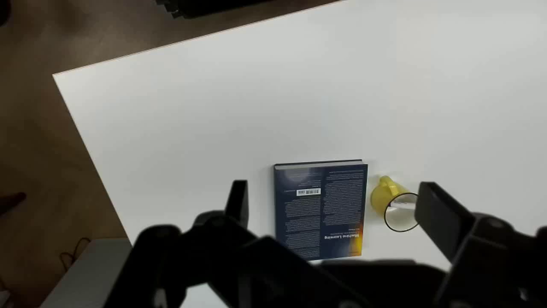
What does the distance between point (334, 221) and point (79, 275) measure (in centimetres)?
109.9

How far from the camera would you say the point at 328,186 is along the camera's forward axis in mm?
698

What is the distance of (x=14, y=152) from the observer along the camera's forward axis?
1353 mm

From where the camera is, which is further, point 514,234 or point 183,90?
point 183,90

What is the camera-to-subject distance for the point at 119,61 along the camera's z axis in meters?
0.609

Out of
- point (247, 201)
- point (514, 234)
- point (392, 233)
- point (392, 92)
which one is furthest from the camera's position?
point (392, 233)

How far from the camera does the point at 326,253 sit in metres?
0.751

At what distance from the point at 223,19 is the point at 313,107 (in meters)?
0.817

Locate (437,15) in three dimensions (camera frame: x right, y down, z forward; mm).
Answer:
(341, -293, 656)

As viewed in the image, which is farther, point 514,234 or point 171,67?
point 171,67

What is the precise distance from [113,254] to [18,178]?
544 mm

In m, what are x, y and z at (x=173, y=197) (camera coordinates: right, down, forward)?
(-0.229, 0.095, 0.706)

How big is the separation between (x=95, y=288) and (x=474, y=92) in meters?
1.376

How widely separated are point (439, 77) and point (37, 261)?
1846 mm

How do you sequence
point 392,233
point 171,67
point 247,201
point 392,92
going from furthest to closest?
point 392,233, point 392,92, point 171,67, point 247,201

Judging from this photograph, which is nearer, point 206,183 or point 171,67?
point 171,67

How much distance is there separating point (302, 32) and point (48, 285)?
1743 millimetres

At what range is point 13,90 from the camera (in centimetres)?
128.6

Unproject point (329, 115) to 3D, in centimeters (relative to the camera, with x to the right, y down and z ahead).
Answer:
(12.0, -8.9, 69.3)

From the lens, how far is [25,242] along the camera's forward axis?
147.5 centimetres

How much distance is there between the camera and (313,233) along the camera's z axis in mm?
730

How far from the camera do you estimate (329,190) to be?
0.701 meters

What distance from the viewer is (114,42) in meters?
1.266
